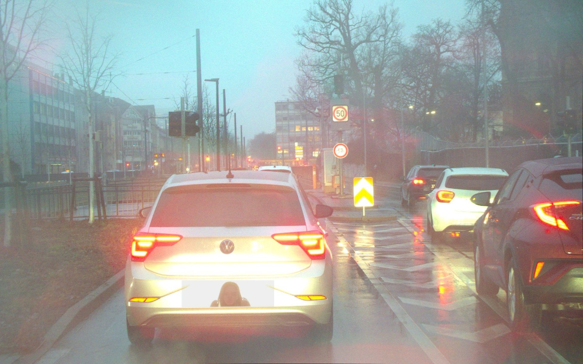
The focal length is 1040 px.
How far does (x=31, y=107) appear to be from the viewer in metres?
7.14

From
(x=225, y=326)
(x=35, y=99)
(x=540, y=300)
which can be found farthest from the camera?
(x=540, y=300)

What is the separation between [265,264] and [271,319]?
42 centimetres

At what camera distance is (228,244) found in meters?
7.84

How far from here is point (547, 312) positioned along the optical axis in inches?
325

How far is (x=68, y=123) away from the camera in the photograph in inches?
287

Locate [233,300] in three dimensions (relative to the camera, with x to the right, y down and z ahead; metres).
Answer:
(-0.42, 0.91, 7.82)

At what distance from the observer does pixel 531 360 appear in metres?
8.21

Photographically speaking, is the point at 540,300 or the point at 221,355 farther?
the point at 540,300

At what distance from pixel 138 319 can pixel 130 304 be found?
0.16 metres

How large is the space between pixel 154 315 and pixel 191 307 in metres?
0.28

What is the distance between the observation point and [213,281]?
7876 mm

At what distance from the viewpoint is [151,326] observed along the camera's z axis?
7.85 metres

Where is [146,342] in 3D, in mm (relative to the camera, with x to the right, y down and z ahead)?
(-1071, 1221, 7790)

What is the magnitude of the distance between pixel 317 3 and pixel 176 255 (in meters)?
33.7

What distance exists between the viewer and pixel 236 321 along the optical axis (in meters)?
7.81

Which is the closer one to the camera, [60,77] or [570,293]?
[60,77]

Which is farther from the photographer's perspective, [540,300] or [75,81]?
[540,300]

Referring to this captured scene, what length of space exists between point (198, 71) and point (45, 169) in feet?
4.44

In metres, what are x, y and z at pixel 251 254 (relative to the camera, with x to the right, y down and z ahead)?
(-0.29, 0.58, 7.88)

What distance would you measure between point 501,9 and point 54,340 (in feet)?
173

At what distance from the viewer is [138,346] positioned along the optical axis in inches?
303

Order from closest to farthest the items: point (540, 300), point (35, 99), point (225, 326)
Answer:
point (35, 99)
point (225, 326)
point (540, 300)
